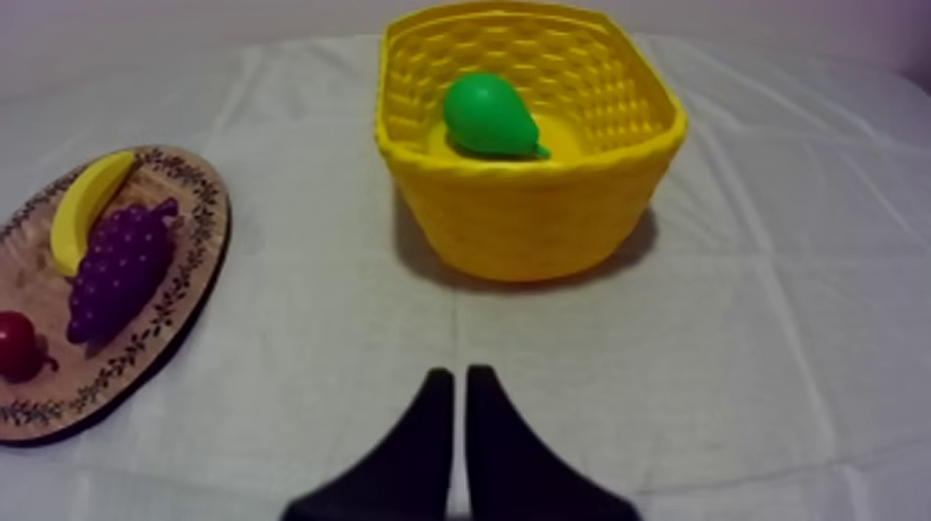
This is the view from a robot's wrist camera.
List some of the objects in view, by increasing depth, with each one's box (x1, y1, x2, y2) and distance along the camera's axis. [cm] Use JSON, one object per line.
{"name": "brown oval plate", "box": [0, 145, 230, 446], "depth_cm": 27.3}
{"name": "purple toy grapes", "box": [66, 198, 179, 345], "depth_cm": 30.7}
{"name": "yellow toy banana", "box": [51, 151, 134, 277], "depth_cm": 35.3}
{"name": "yellow basket", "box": [375, 1, 687, 281], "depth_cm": 38.5}
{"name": "green toy pear", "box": [443, 73, 550, 159], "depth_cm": 40.0}

